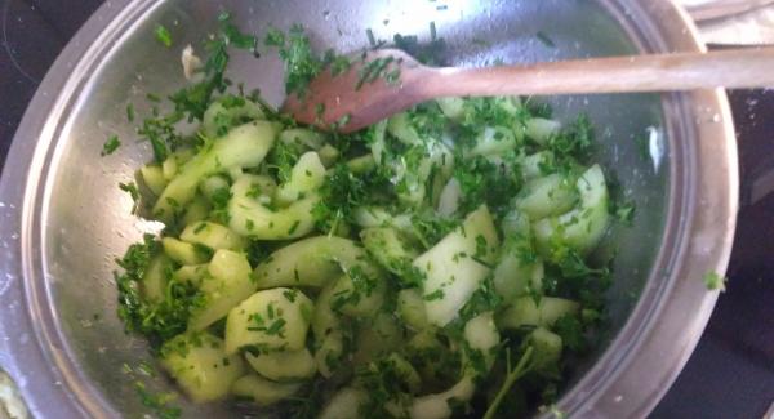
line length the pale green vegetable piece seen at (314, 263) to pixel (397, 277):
34 mm.
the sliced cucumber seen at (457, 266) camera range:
427 mm.
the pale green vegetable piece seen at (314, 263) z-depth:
453 mm.
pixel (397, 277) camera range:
449 mm.
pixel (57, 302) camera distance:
440 mm.
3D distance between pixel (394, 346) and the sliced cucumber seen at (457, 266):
44 mm.
